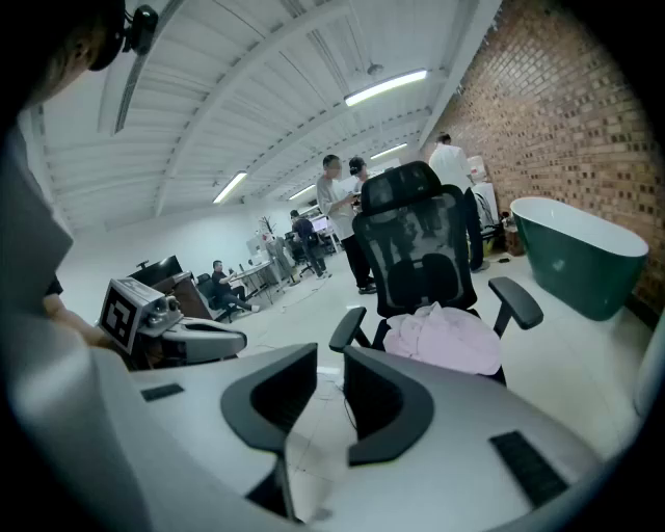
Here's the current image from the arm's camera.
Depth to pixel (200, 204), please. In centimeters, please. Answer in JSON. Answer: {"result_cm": 311.3}
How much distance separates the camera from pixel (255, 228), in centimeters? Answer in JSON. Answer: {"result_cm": 456.8}
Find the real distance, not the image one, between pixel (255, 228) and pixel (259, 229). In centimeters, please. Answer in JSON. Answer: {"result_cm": 15.0}
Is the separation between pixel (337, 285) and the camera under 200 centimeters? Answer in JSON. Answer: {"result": false}
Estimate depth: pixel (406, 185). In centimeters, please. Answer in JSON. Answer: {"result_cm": 61.0}
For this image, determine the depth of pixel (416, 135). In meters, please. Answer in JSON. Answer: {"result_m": 4.091}
